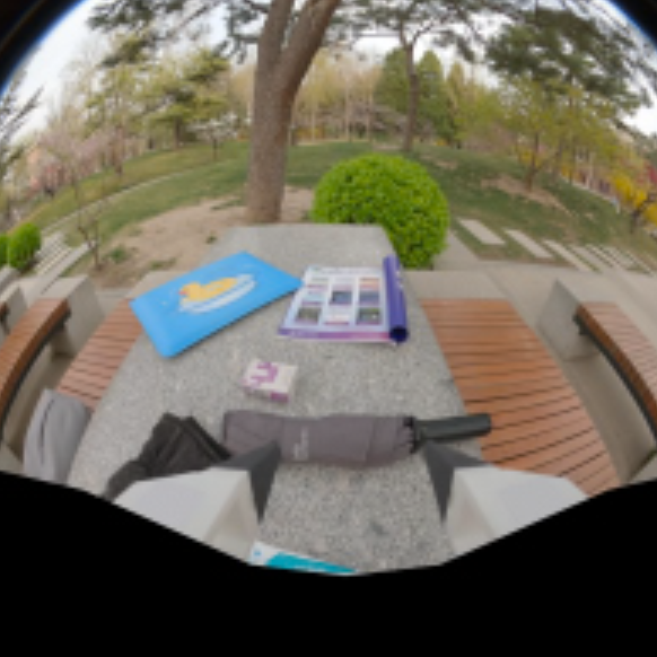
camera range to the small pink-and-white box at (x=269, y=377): 41.7 centimeters.
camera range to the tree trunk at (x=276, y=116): 218.5 centimeters.
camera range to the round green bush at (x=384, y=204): 173.4 centimeters.
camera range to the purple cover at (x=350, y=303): 60.6 centimeters.
